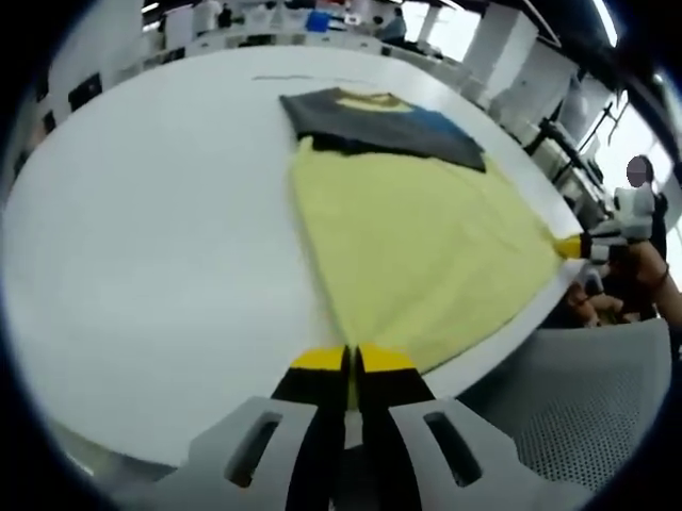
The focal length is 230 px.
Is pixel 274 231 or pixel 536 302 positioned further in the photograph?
pixel 536 302

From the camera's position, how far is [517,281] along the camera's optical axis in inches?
7.55

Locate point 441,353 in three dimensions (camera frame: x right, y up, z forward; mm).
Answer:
(63, -70, 135)

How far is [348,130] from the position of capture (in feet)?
0.84

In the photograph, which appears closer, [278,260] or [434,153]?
[278,260]

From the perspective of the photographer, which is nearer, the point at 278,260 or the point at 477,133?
the point at 278,260

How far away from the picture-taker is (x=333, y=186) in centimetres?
20.0

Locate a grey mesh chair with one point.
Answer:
[574,415]

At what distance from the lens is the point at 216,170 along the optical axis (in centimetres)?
19.0

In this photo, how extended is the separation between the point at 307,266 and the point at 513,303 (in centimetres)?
19.4

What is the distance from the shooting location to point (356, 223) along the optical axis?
18.2 centimetres

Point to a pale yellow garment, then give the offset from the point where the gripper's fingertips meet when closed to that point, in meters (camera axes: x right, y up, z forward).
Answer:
(416,245), offset (0.057, 0.056, 0.058)

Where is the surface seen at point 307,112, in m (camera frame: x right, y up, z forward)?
(-0.059, 0.192, 0.267)

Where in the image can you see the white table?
(140, 245)

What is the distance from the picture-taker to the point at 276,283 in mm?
145

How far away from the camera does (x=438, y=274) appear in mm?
170

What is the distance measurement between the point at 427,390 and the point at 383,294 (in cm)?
8.5

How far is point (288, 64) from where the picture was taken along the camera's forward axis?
0.43 metres

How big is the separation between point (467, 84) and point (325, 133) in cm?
283.6

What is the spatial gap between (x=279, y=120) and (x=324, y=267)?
227 mm
